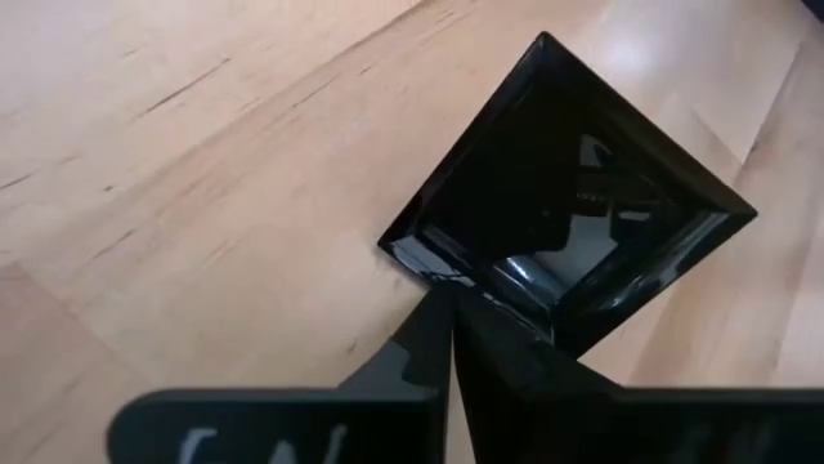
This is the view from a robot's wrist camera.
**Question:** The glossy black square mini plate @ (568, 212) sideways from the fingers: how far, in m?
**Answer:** 0.024 metres right

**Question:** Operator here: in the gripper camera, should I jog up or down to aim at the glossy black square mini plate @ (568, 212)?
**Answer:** Up

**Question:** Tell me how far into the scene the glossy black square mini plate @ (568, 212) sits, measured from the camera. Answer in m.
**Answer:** 0.092 metres

